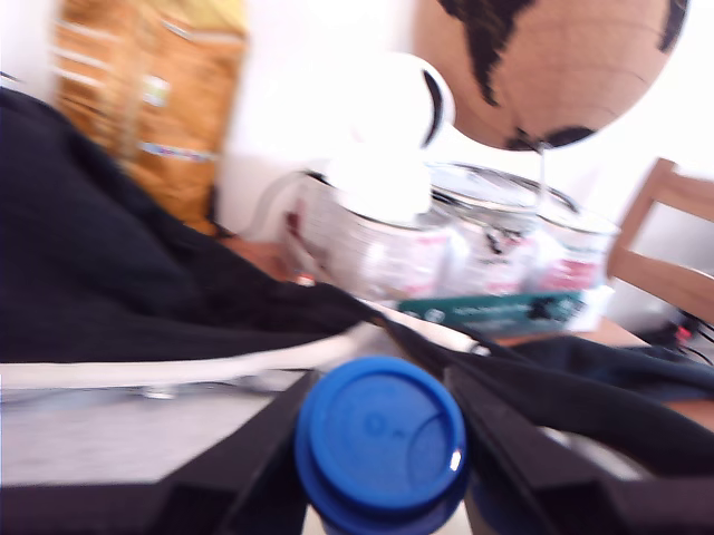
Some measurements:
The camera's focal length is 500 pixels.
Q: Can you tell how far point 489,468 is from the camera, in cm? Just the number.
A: 9.3
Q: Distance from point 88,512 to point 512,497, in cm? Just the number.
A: 6.2
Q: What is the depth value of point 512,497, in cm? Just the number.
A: 8.2
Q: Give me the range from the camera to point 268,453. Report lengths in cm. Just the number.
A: 8.8
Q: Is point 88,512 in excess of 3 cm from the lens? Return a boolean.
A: true
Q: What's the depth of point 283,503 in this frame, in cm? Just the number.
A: 9.7
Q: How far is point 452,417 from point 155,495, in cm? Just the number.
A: 5.8
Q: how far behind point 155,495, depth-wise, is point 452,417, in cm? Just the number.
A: 4.1
